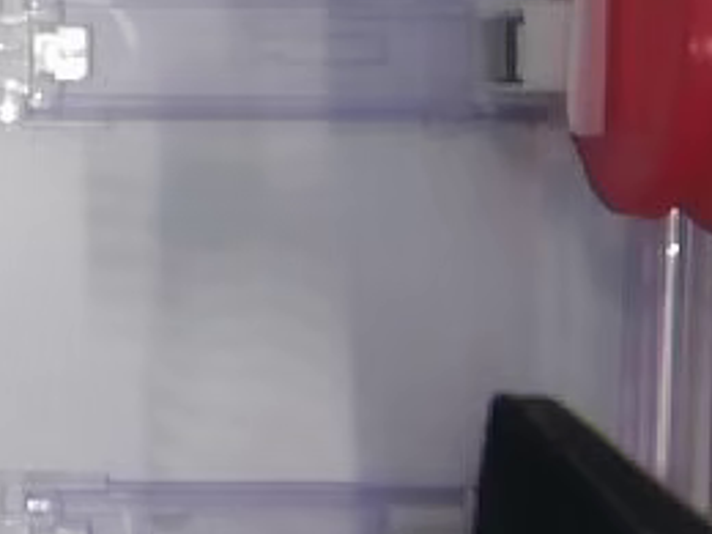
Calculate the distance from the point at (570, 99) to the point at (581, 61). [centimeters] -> 0.9
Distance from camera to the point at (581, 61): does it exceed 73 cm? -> no
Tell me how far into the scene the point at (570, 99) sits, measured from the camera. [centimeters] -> 29.7
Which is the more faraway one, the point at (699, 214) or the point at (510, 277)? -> point at (510, 277)
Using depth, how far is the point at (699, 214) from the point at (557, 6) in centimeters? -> 5.4
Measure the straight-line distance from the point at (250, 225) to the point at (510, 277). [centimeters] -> 6.7
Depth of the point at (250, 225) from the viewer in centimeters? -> 33.7
